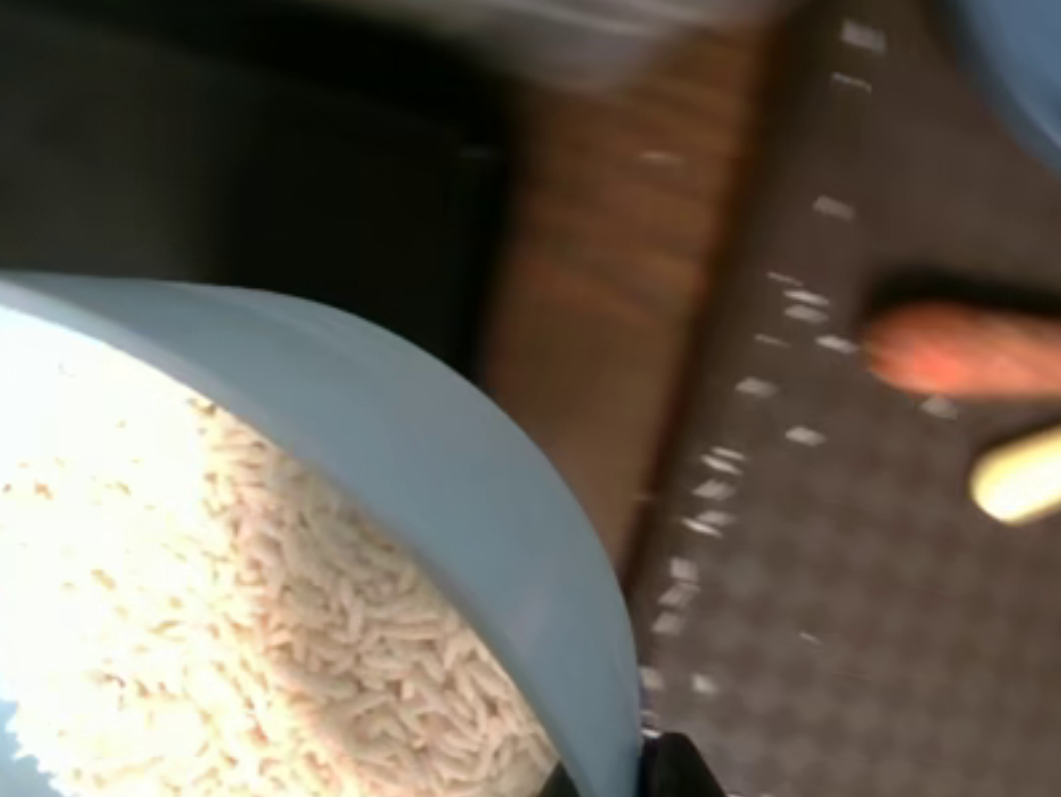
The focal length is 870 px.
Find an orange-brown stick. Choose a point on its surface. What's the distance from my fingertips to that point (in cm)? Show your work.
Where the fingertips would meet: at (611, 777), depth ≈ 9.5 cm
Orange-brown stick: at (950, 349), depth ≈ 23.8 cm
Forward = object depth - fingertip depth = 23.8 - 9.5 = 14.3 cm
Right of the fingertips ≈ 9.1 cm
Down from the fingertips ≈ -6.7 cm
Straight-line distance = sqrt(forward^2 + right^2 + down^2) = sqrt(14.3^2 + 9.1^2 + (-6.7)^2) = 18.2 cm
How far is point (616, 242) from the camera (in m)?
0.249
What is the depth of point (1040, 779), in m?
0.294
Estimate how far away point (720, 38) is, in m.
0.243
